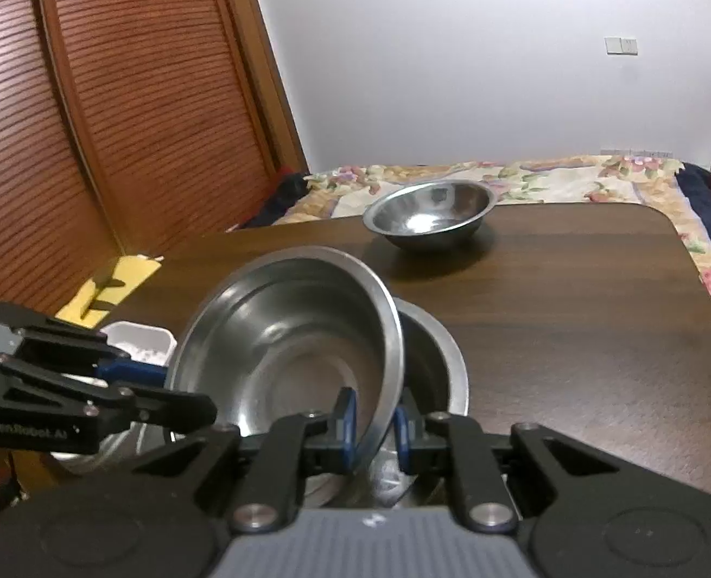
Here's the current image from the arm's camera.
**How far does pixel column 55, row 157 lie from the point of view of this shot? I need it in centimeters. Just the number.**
77.1

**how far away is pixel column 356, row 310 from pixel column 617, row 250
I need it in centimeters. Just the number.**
25.5

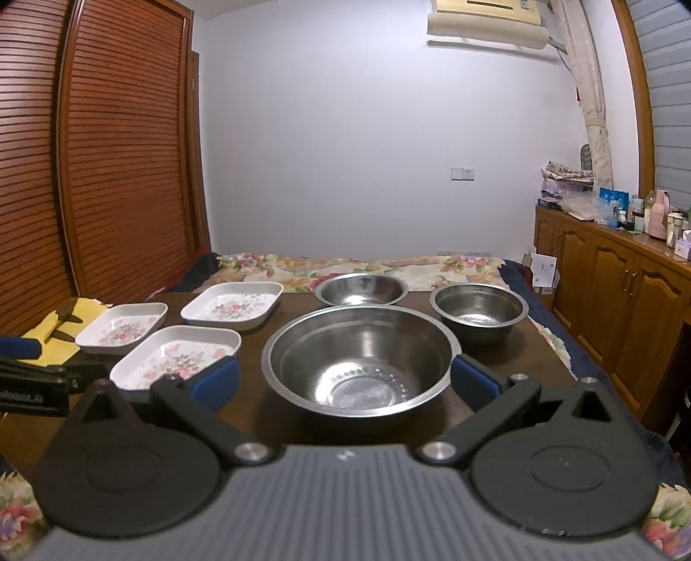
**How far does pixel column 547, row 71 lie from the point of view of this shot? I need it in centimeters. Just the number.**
163.9

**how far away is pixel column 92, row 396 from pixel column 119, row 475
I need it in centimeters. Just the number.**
3.7

